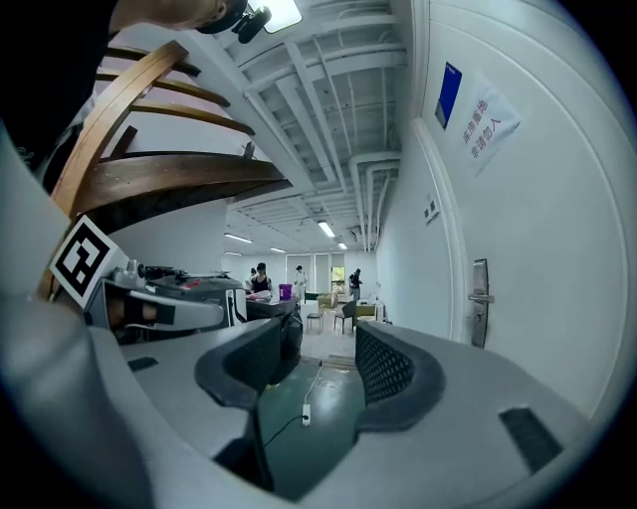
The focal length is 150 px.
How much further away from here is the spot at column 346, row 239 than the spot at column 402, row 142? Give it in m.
3.25
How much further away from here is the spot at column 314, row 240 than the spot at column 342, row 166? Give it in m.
2.73
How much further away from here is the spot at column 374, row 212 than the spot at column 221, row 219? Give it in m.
0.38
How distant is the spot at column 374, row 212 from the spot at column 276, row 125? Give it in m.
2.20
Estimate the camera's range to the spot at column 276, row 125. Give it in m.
1.13
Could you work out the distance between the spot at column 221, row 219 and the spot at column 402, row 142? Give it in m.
2.77
